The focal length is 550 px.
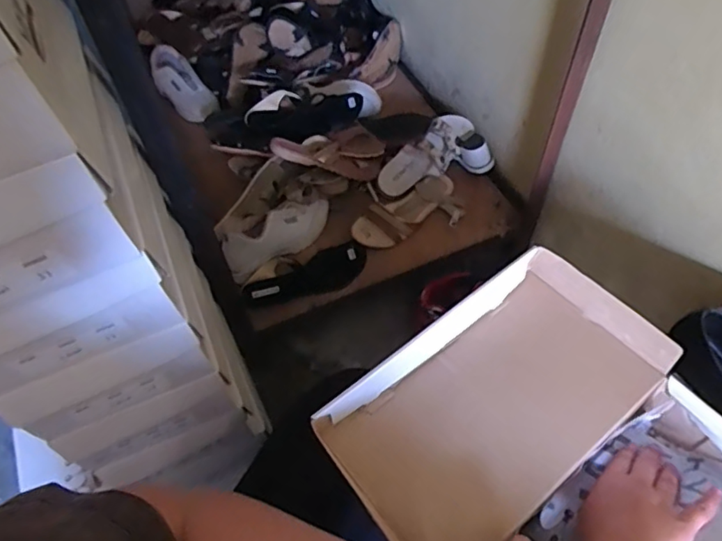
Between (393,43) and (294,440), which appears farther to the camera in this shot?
(393,43)

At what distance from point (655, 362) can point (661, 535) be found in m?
0.16

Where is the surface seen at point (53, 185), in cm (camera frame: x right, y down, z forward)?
(-16.8, -4.7, 29.9)

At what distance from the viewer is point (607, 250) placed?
912 millimetres

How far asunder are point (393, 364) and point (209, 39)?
1.23 metres

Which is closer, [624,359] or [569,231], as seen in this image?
[624,359]

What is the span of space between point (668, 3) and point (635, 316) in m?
0.39

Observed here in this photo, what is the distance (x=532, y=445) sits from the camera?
1.591 ft

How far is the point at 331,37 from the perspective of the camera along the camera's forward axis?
134.2cm

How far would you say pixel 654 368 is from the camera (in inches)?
20.24

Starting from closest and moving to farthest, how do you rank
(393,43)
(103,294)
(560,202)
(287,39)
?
(103,294) → (560,202) → (287,39) → (393,43)

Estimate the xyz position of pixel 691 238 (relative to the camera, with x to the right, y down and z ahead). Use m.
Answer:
(0.441, -0.043, 0.743)

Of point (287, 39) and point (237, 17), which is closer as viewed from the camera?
point (287, 39)

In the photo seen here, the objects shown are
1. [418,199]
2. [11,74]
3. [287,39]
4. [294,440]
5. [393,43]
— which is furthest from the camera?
[393,43]

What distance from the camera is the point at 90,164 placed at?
0.30m

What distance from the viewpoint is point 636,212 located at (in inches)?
32.45

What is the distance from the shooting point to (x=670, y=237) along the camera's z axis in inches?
30.47

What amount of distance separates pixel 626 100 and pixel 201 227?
59.5cm

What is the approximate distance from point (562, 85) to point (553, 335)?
48.0cm

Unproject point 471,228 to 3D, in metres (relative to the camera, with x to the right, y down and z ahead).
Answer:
(0.216, -0.083, 1.084)

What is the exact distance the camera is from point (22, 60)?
0.25 m

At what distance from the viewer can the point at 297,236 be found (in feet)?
3.41

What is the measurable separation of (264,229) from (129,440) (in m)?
0.50
